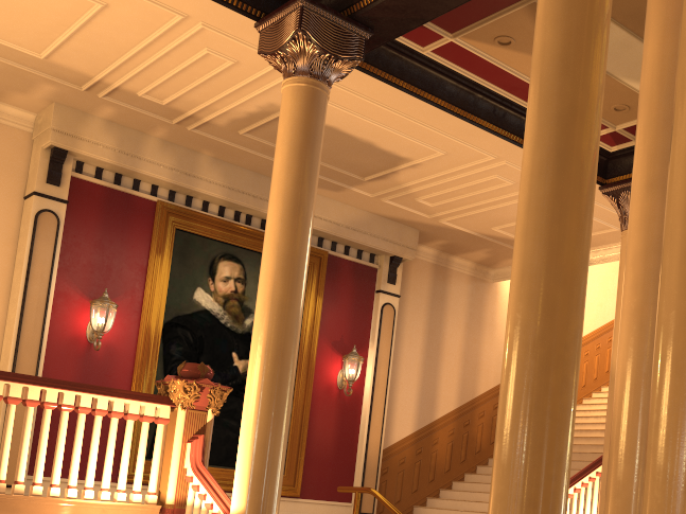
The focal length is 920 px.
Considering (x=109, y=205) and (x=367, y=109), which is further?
(x=109, y=205)

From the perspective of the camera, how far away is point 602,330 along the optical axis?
55.8ft

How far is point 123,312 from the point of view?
450 inches

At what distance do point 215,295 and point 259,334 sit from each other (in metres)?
5.36

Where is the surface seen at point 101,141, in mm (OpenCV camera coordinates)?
(-2715, -1248, 11211)

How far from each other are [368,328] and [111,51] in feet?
18.2

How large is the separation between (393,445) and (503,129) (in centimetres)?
618

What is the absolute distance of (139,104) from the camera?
10735 millimetres

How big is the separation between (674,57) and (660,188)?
69 cm

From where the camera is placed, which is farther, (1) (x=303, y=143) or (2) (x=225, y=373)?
(2) (x=225, y=373)

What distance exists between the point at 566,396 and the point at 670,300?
72 cm

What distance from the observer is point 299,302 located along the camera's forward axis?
23.0 ft

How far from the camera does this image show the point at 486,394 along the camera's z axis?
49.3 feet

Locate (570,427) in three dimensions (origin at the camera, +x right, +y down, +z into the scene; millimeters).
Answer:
(1001, 734, 3897)

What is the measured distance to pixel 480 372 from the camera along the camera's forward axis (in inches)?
592

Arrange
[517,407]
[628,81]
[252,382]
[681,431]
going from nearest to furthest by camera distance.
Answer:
[681,431] → [517,407] → [252,382] → [628,81]

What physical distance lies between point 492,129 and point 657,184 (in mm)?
4549

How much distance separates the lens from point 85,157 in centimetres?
1130

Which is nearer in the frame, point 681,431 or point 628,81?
point 681,431

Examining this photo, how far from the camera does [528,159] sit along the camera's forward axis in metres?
4.25

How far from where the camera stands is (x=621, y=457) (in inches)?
171

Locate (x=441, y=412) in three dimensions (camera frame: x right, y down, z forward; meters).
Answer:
(1.58, 2.45, 14.43)

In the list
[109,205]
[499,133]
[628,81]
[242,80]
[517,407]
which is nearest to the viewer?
[517,407]
